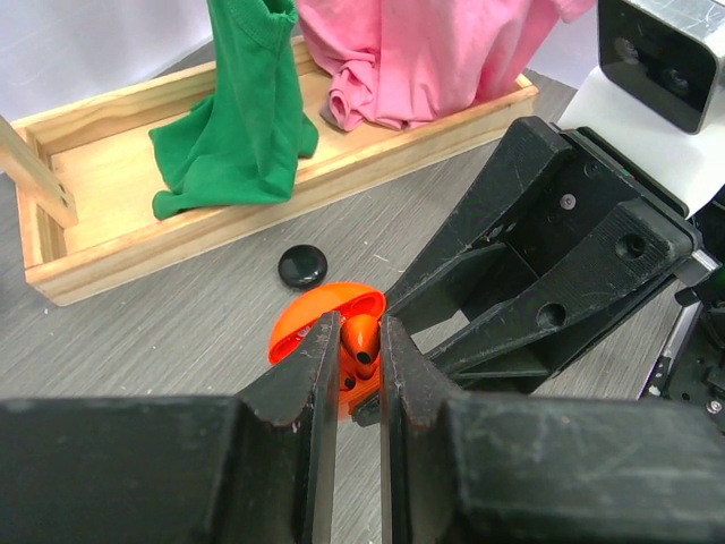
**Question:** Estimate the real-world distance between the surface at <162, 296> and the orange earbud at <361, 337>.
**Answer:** Taking depth into account, the surface at <162, 296> and the orange earbud at <361, 337> are 361 mm apart.

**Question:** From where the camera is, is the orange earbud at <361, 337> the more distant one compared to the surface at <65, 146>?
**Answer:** No.

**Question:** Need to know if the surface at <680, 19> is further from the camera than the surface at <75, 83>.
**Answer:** No.

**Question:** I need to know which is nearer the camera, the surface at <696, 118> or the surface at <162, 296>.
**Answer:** Looking at the surface at <696, 118> and the surface at <162, 296>, the camera sits closer to the surface at <696, 118>.

